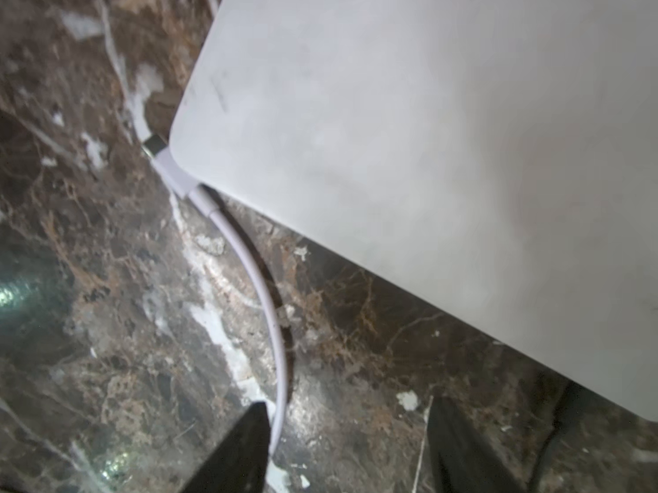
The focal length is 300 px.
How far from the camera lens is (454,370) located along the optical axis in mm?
122

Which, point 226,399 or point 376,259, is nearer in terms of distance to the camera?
point 376,259

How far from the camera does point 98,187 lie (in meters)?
0.12

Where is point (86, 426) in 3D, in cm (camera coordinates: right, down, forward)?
(-10.3, 7.2, 13.6)

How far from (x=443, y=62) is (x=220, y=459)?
0.401 ft

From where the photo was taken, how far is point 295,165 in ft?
0.34

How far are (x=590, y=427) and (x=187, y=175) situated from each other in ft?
0.63

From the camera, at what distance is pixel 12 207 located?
12.6cm

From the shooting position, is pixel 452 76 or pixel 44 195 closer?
pixel 452 76

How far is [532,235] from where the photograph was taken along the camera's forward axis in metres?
0.10

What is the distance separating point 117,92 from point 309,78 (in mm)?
75

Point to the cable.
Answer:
(278,349)

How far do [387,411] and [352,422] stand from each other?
15 millimetres

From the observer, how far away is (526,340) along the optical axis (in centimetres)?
10.5

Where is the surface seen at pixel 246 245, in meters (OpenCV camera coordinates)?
(-0.032, 0.000, 0.121)

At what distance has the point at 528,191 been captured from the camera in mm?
98

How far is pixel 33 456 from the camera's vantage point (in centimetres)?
14.0

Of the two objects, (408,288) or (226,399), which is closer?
(408,288)
